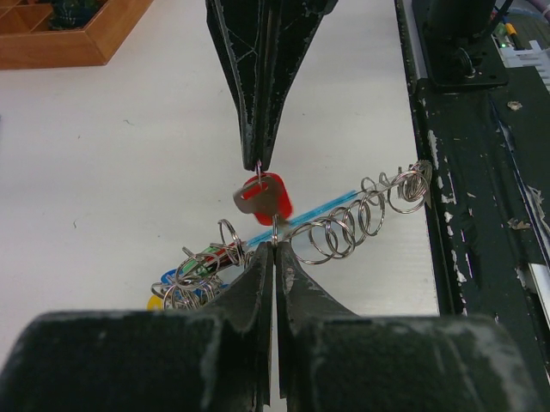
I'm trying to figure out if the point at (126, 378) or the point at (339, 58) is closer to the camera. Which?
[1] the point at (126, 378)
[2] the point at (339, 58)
1
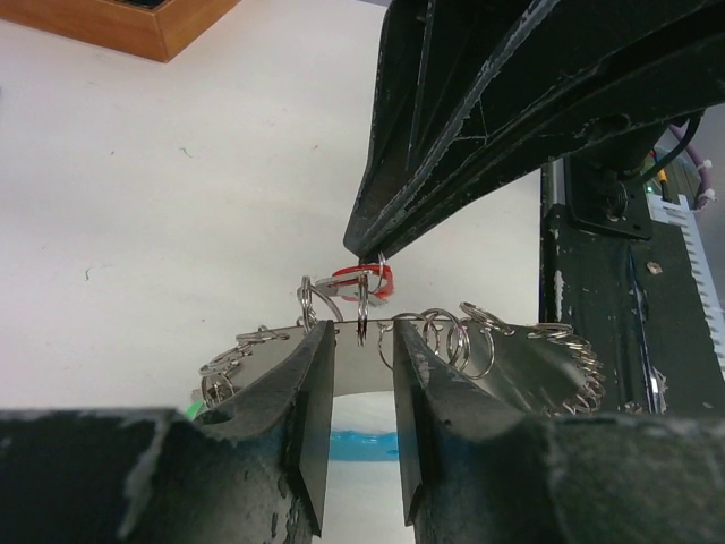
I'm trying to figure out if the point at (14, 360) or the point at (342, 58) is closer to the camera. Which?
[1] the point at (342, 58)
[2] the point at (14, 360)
2
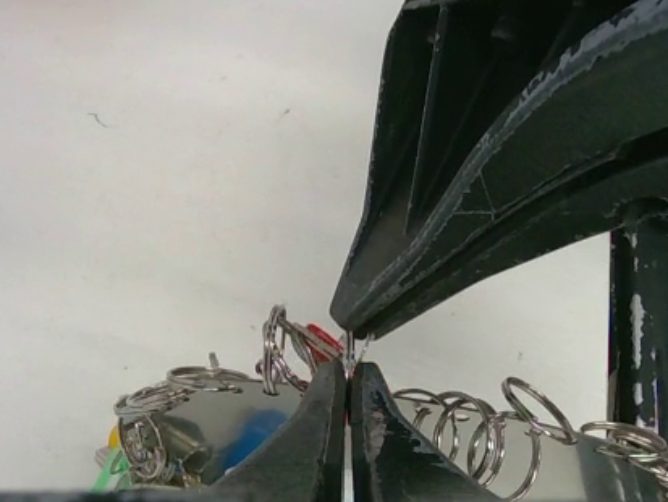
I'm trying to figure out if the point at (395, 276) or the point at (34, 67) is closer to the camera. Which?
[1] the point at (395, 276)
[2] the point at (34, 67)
1
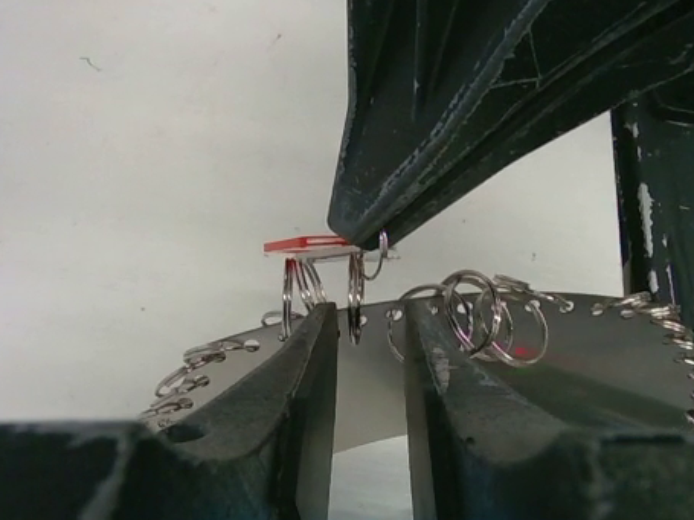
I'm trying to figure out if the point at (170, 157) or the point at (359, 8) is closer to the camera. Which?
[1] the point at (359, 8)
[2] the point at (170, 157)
1
